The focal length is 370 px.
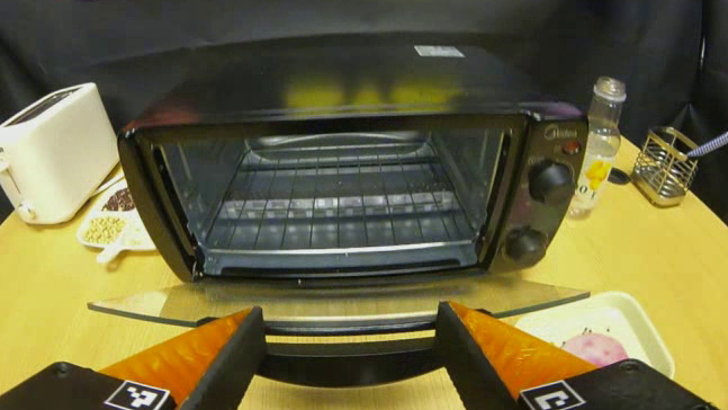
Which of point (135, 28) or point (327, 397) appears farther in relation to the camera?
point (135, 28)

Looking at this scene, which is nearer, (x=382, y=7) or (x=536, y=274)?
(x=536, y=274)

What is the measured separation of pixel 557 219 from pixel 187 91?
0.316m

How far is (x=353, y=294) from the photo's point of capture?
0.317 meters

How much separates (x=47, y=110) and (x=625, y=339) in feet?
2.296

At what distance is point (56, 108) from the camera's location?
32.3cm

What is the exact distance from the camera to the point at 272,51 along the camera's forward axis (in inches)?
19.84

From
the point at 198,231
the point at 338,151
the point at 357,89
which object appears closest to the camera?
the point at 357,89

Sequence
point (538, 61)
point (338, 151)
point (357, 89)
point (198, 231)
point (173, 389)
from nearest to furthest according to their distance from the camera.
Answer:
point (173, 389), point (357, 89), point (198, 231), point (338, 151), point (538, 61)

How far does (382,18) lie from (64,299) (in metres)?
0.618

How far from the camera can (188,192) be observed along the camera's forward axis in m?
0.262

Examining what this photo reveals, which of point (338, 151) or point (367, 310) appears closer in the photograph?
point (367, 310)

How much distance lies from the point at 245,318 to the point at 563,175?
0.217 m

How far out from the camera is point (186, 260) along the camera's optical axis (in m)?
0.276

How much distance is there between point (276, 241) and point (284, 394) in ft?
0.505

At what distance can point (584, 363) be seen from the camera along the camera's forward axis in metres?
0.088

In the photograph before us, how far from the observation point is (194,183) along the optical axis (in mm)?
273

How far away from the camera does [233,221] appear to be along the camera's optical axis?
0.327 meters

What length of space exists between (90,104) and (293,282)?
1.432ft

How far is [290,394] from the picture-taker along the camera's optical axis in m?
0.234

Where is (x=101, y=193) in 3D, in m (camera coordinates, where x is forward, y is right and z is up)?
(0.428, -0.384, 0.006)

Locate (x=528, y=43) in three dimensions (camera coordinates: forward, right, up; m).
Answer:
(0.535, 0.300, 0.318)

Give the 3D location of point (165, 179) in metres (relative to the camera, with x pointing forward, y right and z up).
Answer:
(0.226, -0.139, 0.017)
